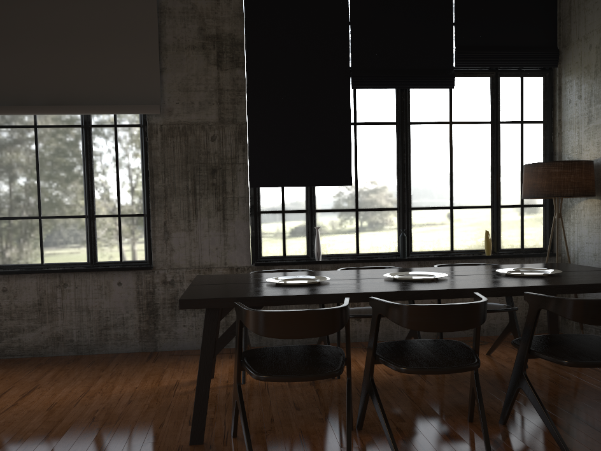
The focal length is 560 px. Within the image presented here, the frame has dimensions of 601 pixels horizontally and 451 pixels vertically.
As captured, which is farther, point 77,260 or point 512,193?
point 512,193

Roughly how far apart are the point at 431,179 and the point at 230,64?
2.77 metres

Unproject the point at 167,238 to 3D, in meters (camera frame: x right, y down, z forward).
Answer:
(-1.55, 0.15, 6.53)

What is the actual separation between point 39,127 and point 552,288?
5.58 m

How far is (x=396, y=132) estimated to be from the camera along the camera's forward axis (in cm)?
691

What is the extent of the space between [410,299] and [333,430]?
1.09 m

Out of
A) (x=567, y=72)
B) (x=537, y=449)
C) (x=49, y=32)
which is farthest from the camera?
(x=567, y=72)

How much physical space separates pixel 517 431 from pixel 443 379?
1297 mm

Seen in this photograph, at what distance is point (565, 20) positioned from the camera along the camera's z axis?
6.92m

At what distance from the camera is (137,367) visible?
5.85 meters

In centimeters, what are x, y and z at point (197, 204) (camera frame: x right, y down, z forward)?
(-120, -24, 657)

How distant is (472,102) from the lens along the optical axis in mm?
7009

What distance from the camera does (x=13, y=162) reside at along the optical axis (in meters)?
6.44

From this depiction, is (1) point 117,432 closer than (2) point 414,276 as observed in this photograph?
Yes

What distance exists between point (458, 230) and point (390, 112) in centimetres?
168

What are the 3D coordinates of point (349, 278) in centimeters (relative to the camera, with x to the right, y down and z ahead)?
(42, 45, 478)

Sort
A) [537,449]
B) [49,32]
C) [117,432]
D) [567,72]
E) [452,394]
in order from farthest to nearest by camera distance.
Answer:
[567,72] → [49,32] → [452,394] → [117,432] → [537,449]

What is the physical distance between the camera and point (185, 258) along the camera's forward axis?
258 inches

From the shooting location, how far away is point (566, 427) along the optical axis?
156 inches

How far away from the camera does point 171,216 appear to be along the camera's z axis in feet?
21.4

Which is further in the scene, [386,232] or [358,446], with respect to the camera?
[386,232]

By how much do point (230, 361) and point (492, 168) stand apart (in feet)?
12.9

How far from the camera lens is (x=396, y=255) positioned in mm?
6915
